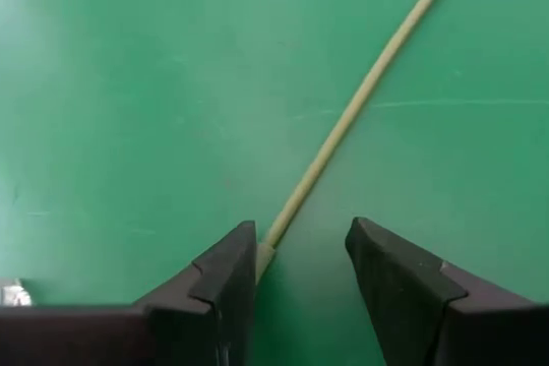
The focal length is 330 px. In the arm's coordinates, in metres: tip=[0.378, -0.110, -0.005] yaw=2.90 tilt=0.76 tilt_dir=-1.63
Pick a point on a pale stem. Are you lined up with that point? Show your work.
Pale stem: pixel (332, 140)
Spot straight below the gripper: (300, 237)
Error right in the picture ≈ 0.013 m
Error up in the picture ≈ 0.033 m
Picture right, in the arm's axes = (cos(yaw), sin(yaw)) = (cos(2.90), sin(2.90)) = (-0.971, 0.239)
Picture up, in the arm's axes = (-sin(yaw), cos(yaw)) = (-0.239, -0.971)
Move = error right × picture right + error up × picture up = 0.013 × (-0.971, 0.239) + 0.033 × (-0.239, -0.971) = (-0.021, -0.029) m
Target = tip + move = (0.378, -0.110) + (-0.021, -0.029) = (0.357, -0.139) m
Length of the move = √((-0.021)² + (-0.029)²) = 0.036 m
Lined up (within 0.02 m)? 0.036 ≥ 0.02, so no
